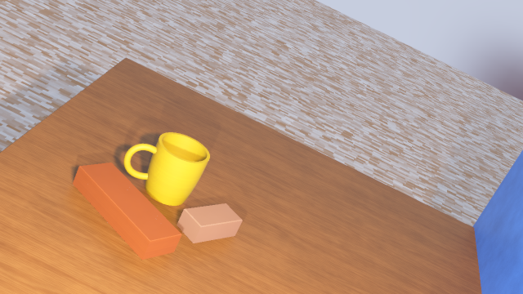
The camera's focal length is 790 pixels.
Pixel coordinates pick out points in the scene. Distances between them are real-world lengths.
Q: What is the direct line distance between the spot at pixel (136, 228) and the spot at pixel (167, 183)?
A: approx. 12.9 cm
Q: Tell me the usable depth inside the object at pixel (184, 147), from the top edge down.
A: approx. 8.0 cm
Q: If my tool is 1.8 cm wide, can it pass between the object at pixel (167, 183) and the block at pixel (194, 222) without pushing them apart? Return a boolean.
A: true
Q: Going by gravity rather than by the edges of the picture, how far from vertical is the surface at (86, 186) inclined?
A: approx. 0 degrees
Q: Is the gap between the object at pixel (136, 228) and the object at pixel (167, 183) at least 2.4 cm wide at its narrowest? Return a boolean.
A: false
